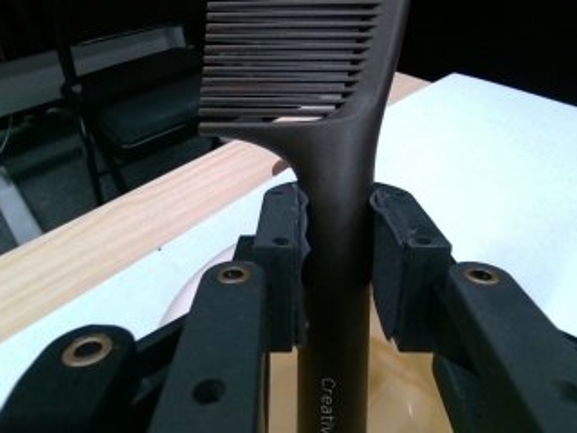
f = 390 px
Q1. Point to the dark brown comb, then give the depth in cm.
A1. x=336, y=206, 9.9 centimeters

